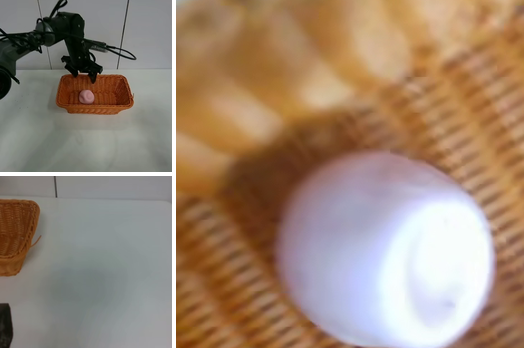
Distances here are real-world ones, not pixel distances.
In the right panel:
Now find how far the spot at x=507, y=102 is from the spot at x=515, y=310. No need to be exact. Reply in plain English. Approximately 87 millimeters.
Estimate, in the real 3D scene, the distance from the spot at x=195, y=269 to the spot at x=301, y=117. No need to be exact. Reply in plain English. Around 74 millimeters.
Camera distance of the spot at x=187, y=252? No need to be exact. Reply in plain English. It's about 221 millimeters away.
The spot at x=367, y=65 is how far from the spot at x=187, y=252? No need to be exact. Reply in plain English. The distance is about 103 millimeters.
